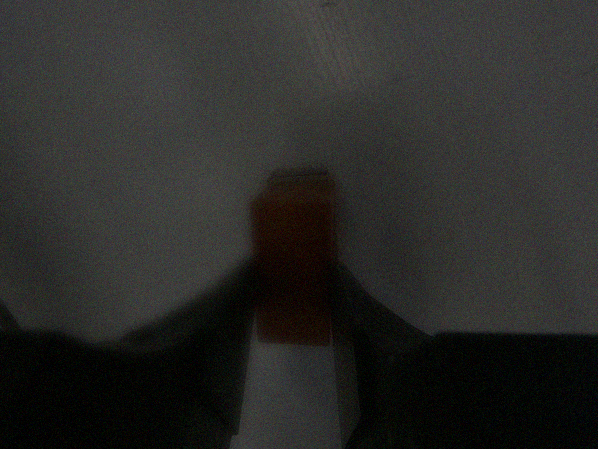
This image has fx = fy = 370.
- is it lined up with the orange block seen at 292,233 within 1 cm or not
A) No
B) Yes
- A) No
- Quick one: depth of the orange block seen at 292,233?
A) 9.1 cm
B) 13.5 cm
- B) 13.5 cm
